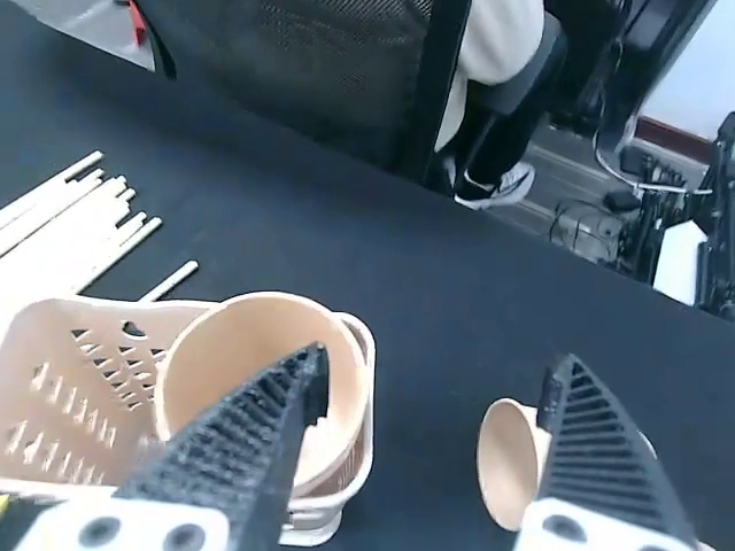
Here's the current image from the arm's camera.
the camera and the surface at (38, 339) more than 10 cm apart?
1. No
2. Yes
2.
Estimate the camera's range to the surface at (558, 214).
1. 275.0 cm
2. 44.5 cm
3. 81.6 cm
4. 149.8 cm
4.
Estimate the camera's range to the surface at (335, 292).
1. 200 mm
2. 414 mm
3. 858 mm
2.
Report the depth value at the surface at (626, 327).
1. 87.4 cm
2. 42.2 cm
2.
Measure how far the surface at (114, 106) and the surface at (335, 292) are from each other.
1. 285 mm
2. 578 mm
1.
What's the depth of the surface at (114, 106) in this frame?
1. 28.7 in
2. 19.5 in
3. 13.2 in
2.
